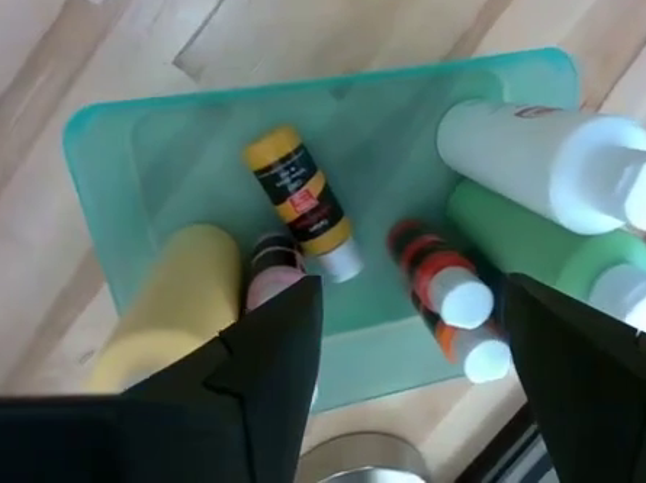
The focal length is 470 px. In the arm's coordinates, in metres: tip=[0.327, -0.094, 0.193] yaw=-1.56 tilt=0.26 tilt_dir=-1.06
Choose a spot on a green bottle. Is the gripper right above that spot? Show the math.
Green bottle: at (572, 257)
Where the gripper would land: (329, 180)
Error right in the image ≈ 0.089 m
Error up in the image ≈ -0.019 m
Image right, in the arm's axes = (cos(yaw), sin(yaw)) = (cos(-1.56), sin(-1.56)) = (0.011, -1.000)
Image up, in the arm's axes = (-sin(yaw), cos(yaw)) = (1.000, 0.011)
Move = error right × image right + error up × image up = 0.089 × (0.011, -1.000) + (-0.019) × (1.000, 0.011) = (-0.018, -0.089) m
Goal = tip + move = (0.327, -0.094) + (-0.018, -0.089) = (0.309, -0.183) m
Length of the move = √((-0.018)² + (-0.089)²) = 0.091 m
Lined up (within 0.02 m)? 0.091 ≥ 0.02, so no
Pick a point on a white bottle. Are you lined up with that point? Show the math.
White bottle: at (555, 164)
Where the gripper would land: (329, 180)
Error right in the image ≈ 0.072 m
Error up in the image ≈ 0.022 m
Image right, in the arm's axes = (cos(yaw), sin(yaw)) = (cos(-1.56), sin(-1.56)) = (0.011, -1.000)
Image up, in the arm's axes = (-sin(yaw), cos(yaw)) = (1.000, 0.011)
Move = error right × image right + error up × image up = 0.072 × (0.011, -1.000) + 0.022 × (1.000, 0.011) = (0.023, -0.072) m
Goal = tip + move = (0.327, -0.094) + (0.023, -0.072) = (0.350, -0.166) m
Length of the move = √(0.023² + (-0.072)²) = 0.076 m
Lined up (within 0.02 m)? 0.076 ≥ 0.02, so no
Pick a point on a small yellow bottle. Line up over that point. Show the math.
Small yellow bottle: at (304, 199)
Where the gripper would land: (329, 180)
Error right in the image ≈ -0.016 m
Error up in the image ≈ -0.008 m
Image right, in the arm's axes = (cos(yaw), sin(yaw)) = (cos(-1.56), sin(-1.56)) = (0.011, -1.000)
Image up, in the arm's axes = (-sin(yaw), cos(yaw)) = (1.000, 0.011)
Move = error right × image right + error up × image up = -0.016 × (0.011, -1.000) + (-0.008) × (1.000, 0.011) = (-0.008, 0.016) m
Goal = tip + move = (0.327, -0.094) + (-0.008, 0.016) = (0.319, -0.078) m
Length of the move = √((-0.008)² + 0.016²) = 0.018 m
Lined up already (within 0.02 m)? 0.018 < 0.02, so yes
